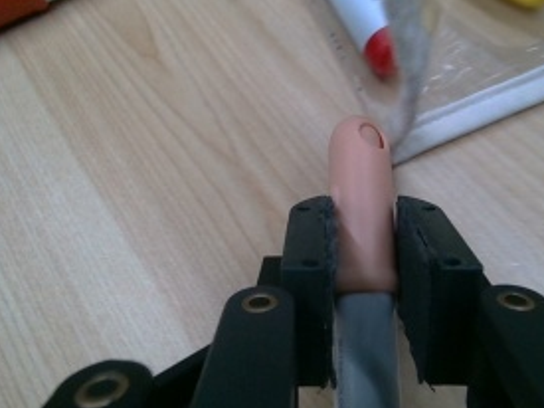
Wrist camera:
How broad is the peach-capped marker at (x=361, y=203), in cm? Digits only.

1.3

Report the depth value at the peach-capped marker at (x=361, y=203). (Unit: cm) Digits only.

9.6

